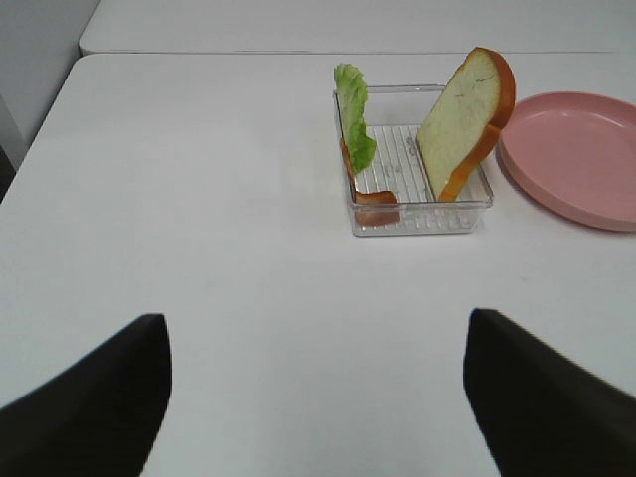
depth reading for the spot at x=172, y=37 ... 71.6 cm
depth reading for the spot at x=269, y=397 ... 37.0 cm
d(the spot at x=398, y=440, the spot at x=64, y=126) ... 49.1 cm
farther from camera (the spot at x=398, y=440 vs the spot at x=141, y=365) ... The spot at x=398, y=440
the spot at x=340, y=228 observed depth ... 48.5 cm
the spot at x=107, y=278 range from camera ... 43.6 cm
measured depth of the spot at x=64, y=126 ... 57.3 cm
